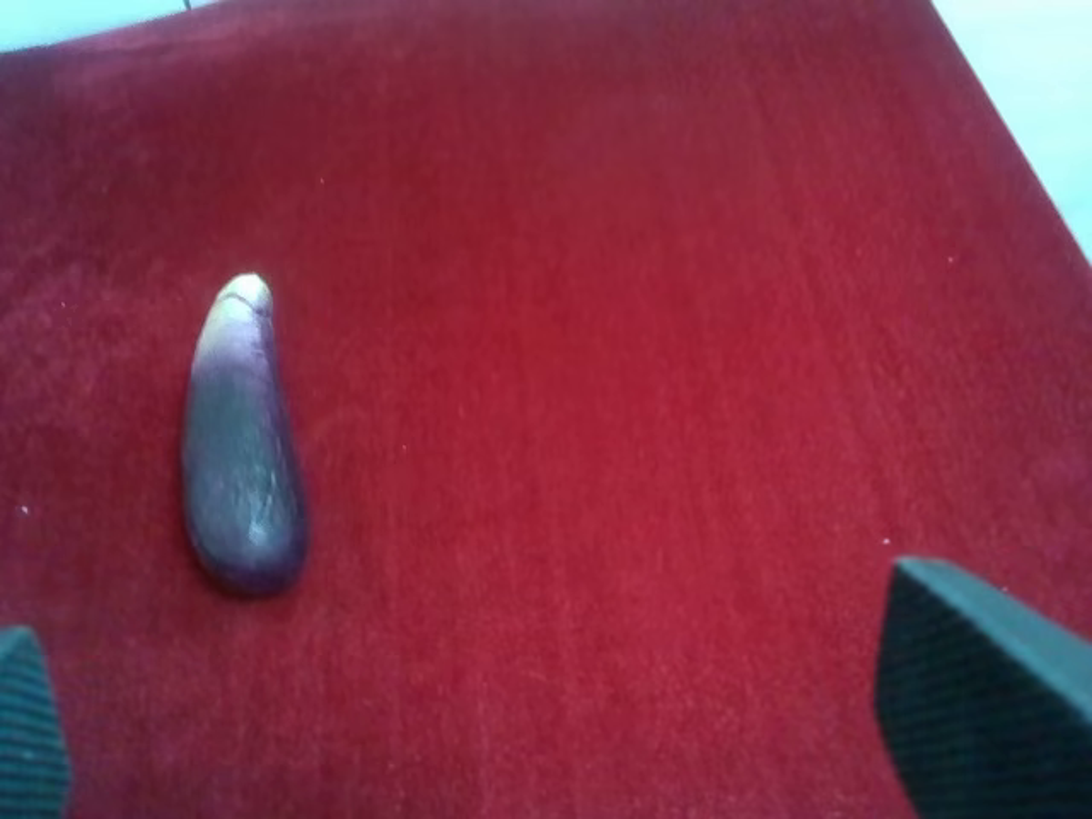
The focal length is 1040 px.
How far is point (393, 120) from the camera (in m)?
0.546
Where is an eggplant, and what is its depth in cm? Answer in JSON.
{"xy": [244, 502], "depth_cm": 36.9}
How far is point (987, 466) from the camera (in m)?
0.415
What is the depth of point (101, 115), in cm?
55.7
